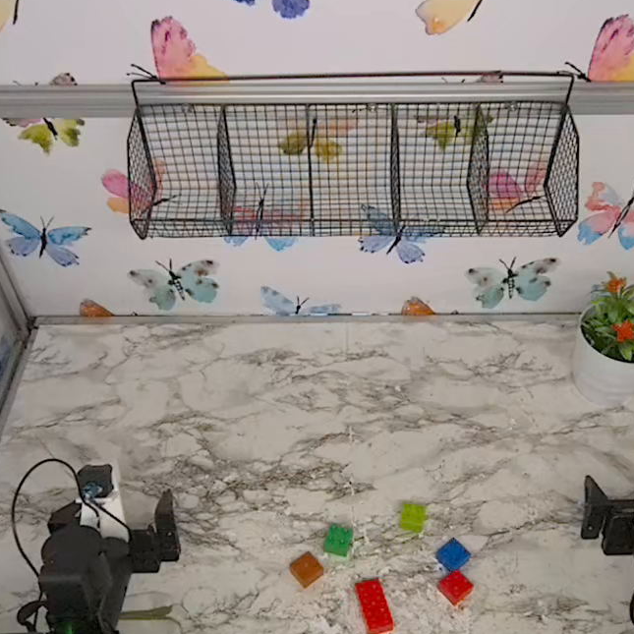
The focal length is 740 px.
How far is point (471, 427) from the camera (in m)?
1.102
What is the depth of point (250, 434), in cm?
108.3
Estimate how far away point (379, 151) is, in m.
0.986
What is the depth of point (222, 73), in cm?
94.9
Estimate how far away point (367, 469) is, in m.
1.053
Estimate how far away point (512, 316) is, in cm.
127.3
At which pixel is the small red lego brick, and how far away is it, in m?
(455, 585), 0.922 m
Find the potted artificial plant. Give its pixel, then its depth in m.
(620, 337), 1.004 m
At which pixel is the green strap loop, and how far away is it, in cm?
(146, 613), 91.0 cm
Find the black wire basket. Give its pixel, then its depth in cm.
(440, 149), 100.4 cm
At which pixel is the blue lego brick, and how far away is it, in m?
(450, 553), 0.952 m
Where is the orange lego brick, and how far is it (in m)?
(305, 569), 0.937 m
